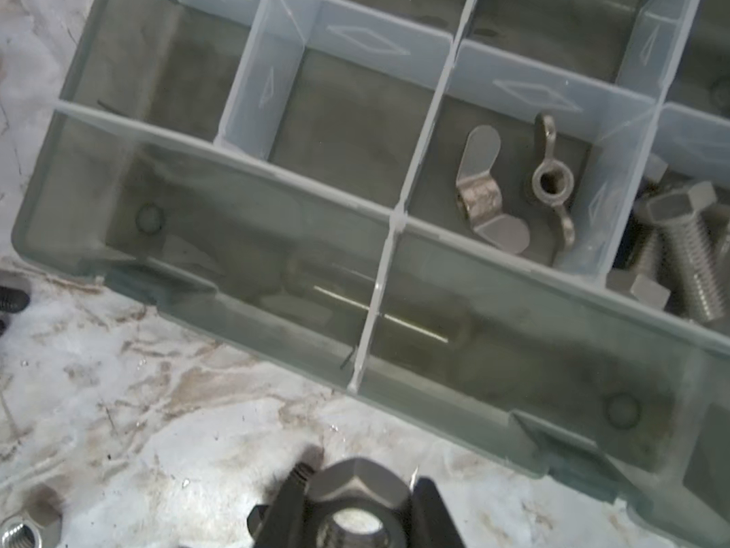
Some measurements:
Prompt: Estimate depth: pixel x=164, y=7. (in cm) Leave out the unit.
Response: 21.4

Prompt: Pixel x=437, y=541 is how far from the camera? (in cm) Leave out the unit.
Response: 7.9

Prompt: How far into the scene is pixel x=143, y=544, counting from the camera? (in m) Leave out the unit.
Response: 0.233

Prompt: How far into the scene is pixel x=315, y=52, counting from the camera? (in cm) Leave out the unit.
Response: 21.7

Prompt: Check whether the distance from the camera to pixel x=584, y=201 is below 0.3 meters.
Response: Yes.

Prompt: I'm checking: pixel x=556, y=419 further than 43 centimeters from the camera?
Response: No.

